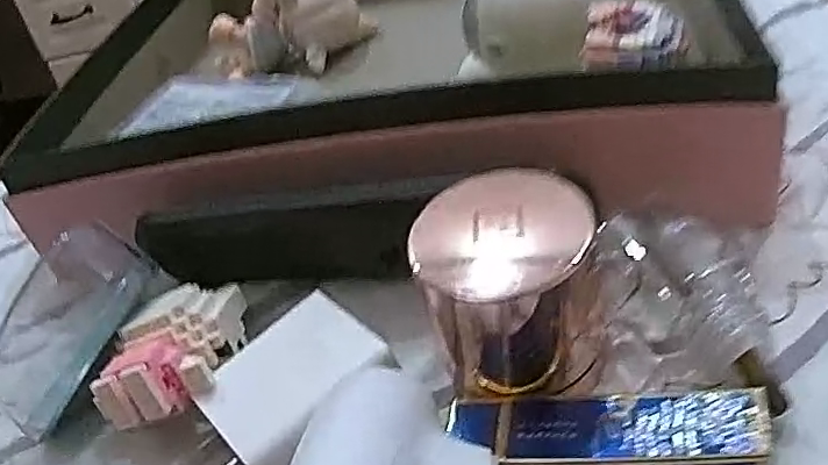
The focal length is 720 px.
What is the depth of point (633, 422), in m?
0.166
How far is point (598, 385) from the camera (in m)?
0.188
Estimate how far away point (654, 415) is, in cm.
16.6
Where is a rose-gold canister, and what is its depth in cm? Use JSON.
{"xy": [501, 252], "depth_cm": 16.5}
